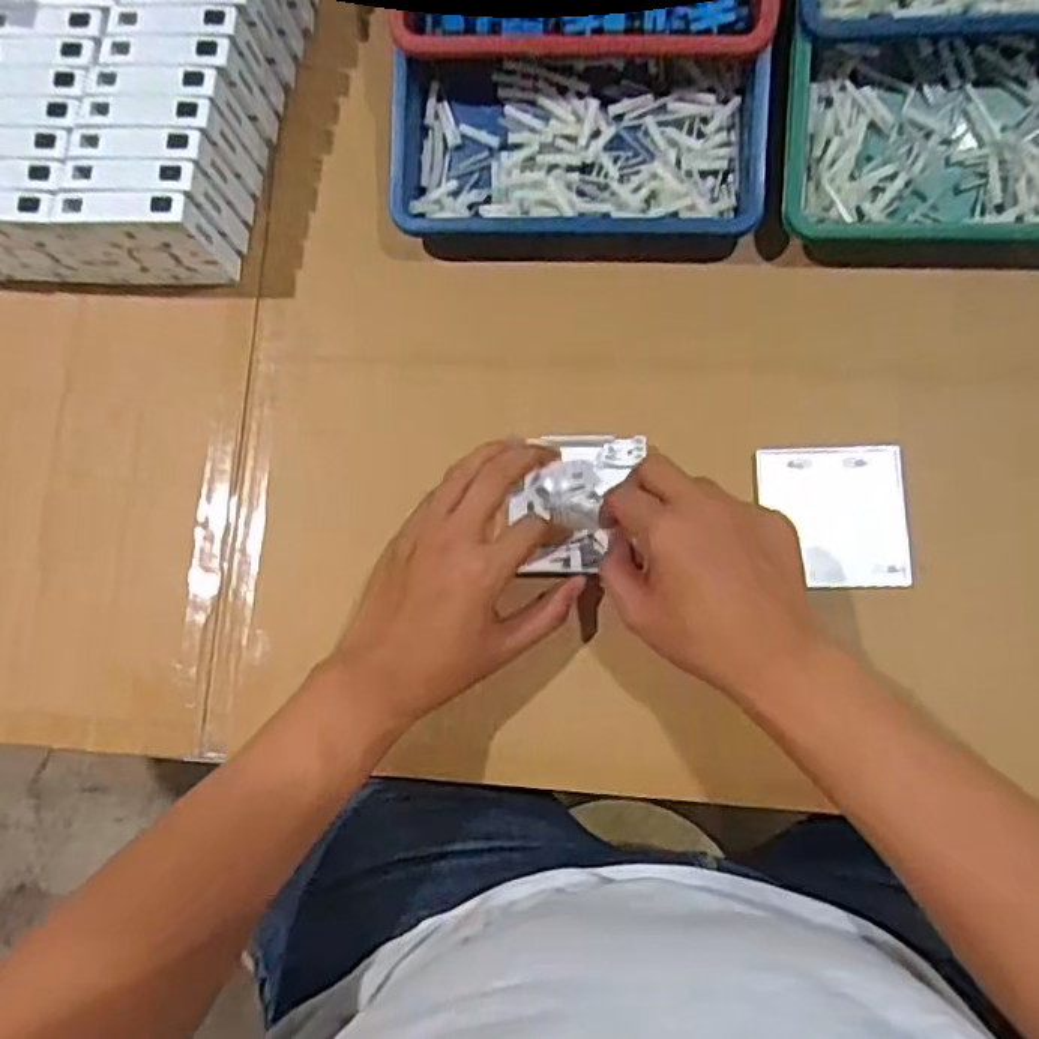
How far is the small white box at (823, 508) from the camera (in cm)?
53.3
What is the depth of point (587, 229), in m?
0.554
